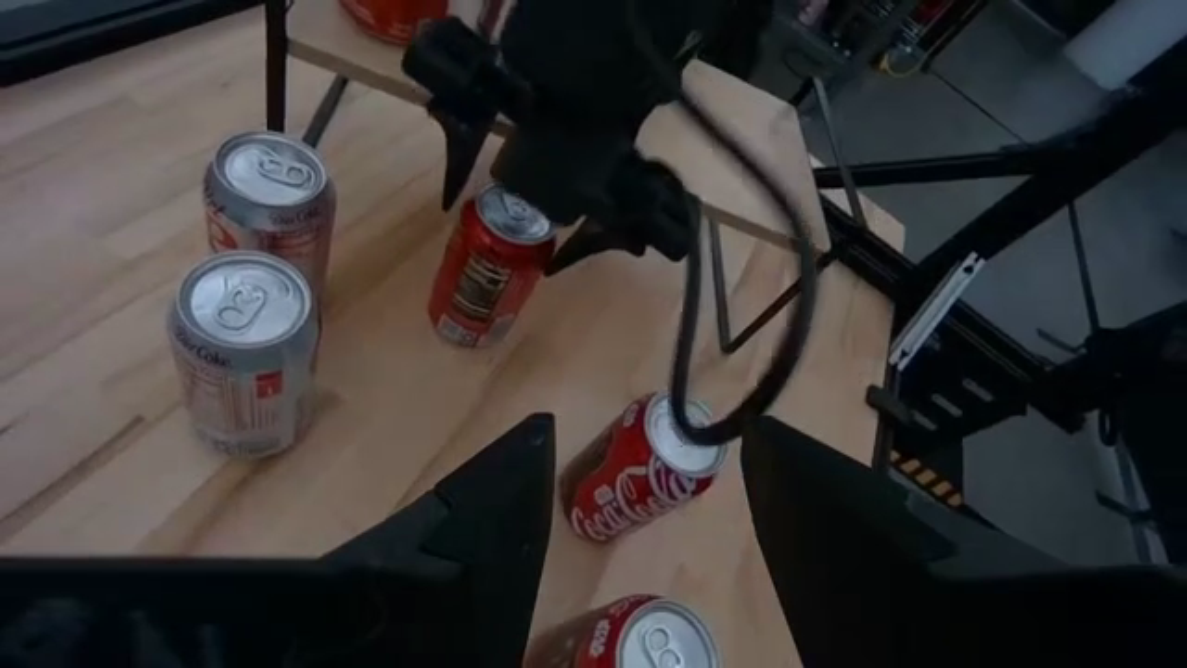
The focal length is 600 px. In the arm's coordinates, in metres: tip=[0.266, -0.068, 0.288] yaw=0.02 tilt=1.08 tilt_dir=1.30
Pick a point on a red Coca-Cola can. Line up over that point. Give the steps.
Red Coca-Cola can: pixel (640, 472)
Going straight down, the gripper lands: below the picture
Gap right in the picture ~ 0.109 m
Gap up in the picture ~ 0.093 m
Picture right, in the arm's axes = (cos(yaw), sin(yaw)) = (cos(0.02), sin(0.02)) = (1.000, 0.020)
Picture up, in the arm's axes = (-sin(yaw), cos(yaw)) = (-0.020, 1.000)
Move = gap right * picture right + gap up * picture up = 0.109 * (1.000, 0.020) + 0.093 * (-0.020, 1.000) = (0.107, 0.095) m
New position = tip + move = (0.266, -0.068) + (0.107, 0.095) = (0.373, 0.027) m
Distance to move = sqrt(0.107**2 + 0.095**2) = 0.143 m
Lined up before moving (within 0.02 m)? 0.143 >= 0.02, so no
